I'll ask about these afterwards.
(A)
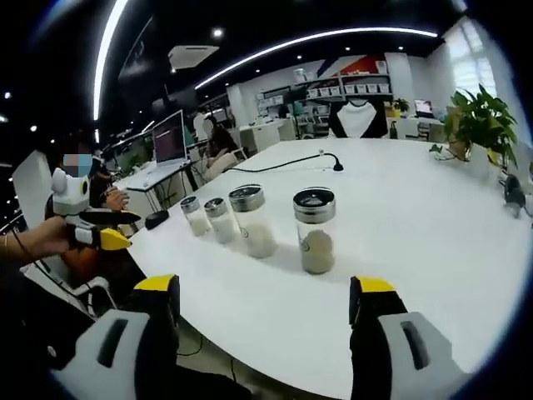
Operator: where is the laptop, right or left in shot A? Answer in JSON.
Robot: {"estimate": "left"}
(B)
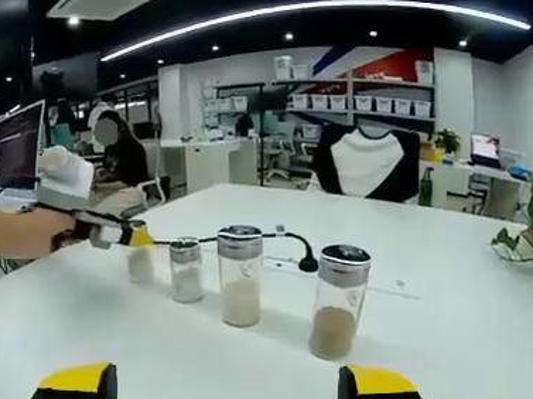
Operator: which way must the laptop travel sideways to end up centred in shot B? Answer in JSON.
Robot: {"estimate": "right"}
